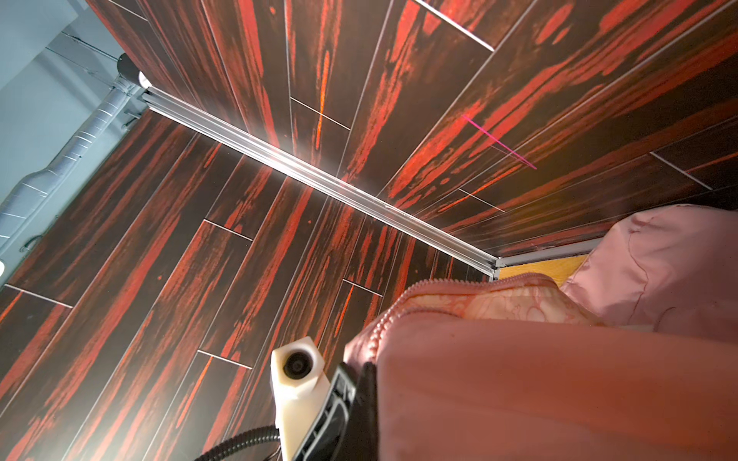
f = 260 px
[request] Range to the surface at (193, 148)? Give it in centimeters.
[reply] approx. 60.4 centimeters
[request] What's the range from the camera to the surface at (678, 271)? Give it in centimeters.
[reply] approx. 32.7 centimeters
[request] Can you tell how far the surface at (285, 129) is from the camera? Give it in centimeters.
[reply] approx. 52.9 centimeters
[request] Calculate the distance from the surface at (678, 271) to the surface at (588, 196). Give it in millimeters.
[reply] approx. 134 millimeters
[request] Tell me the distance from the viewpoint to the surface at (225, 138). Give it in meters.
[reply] approx. 0.617 meters
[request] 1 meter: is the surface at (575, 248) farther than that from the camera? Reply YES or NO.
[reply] NO
